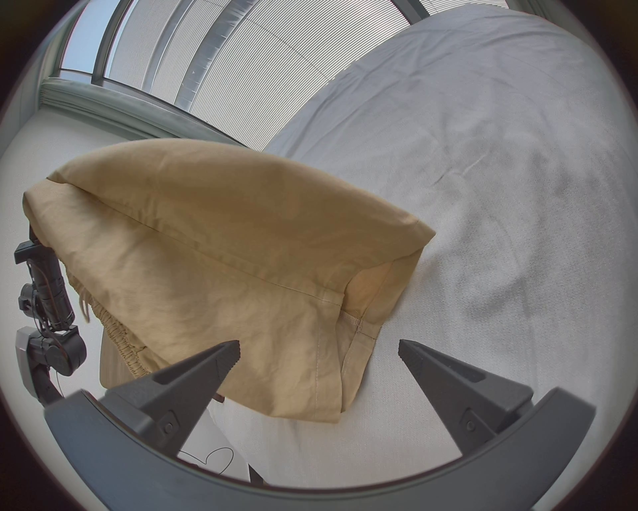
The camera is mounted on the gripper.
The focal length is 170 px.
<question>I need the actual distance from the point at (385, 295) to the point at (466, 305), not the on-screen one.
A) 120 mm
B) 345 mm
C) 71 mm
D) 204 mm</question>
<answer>C</answer>
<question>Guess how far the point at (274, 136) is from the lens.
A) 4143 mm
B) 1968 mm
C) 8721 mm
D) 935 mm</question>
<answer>D</answer>
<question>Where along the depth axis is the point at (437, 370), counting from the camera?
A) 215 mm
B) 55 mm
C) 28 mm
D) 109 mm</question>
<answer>B</answer>
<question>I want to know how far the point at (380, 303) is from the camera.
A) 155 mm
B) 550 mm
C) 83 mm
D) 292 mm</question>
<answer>A</answer>
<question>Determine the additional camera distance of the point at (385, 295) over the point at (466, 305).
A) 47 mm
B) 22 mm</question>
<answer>A</answer>
